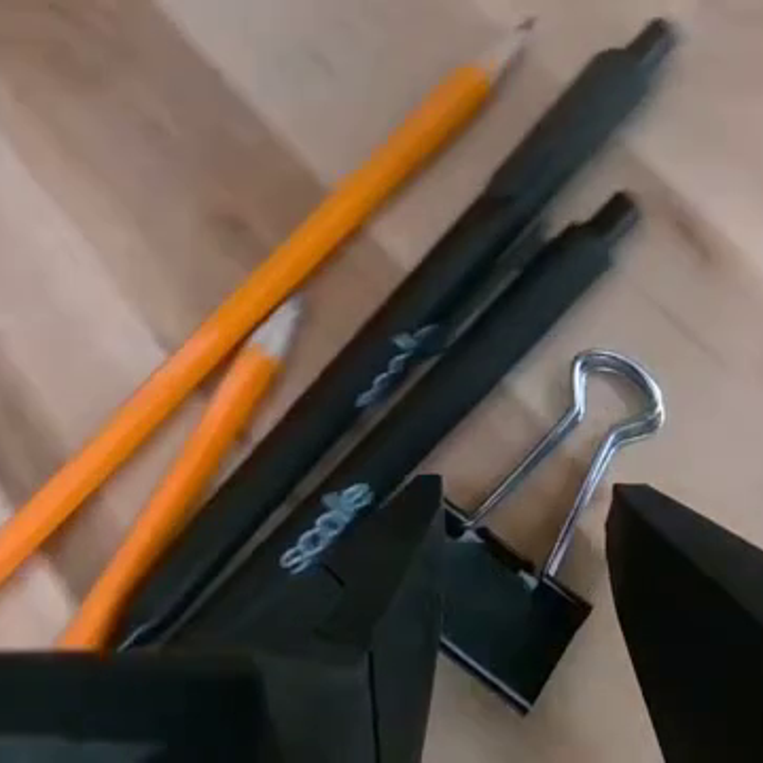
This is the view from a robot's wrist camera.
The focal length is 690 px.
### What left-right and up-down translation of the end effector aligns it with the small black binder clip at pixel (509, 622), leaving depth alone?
Left 0.004 m and down 0.019 m

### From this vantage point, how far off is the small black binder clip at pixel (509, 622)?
Approx. 0.110 m

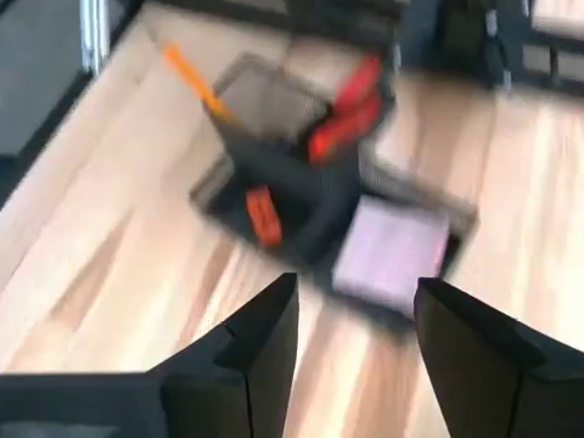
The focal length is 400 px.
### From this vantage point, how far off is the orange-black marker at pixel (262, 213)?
Approx. 0.336 m

